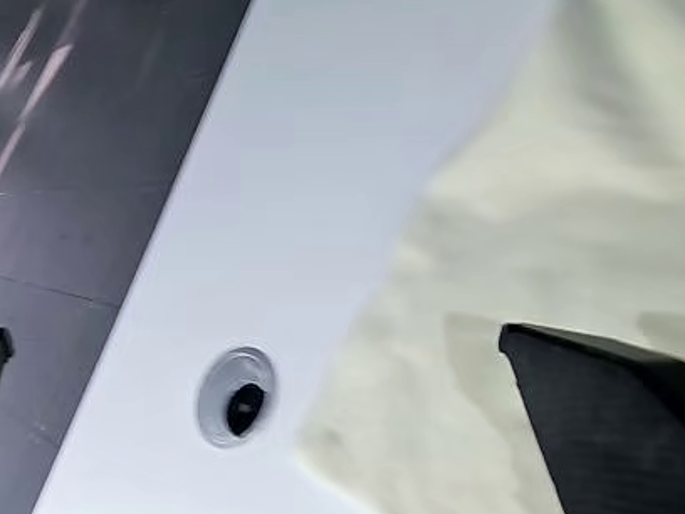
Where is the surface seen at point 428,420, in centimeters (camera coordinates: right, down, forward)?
(4.0, 7.5, 22.8)

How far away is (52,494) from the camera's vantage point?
353 mm

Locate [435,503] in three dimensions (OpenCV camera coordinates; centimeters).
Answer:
(4.0, 10.4, 20.7)

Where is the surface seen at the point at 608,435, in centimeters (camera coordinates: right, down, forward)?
(3.5, 2.4, 6.8)

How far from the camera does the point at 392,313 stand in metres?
0.273

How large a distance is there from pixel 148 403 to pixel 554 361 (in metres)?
0.327

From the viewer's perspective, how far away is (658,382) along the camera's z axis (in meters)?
0.062

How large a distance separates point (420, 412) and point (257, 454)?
0.100 meters

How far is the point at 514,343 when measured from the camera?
0.093 m

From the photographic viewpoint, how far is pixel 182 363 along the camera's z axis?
1.142ft

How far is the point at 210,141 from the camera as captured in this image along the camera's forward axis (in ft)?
1.495

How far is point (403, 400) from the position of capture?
241 millimetres

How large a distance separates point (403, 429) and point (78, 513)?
0.258 meters

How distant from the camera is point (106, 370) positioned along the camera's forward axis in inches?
15.31

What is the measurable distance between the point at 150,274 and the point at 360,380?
237 mm

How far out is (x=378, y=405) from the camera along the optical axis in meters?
0.247
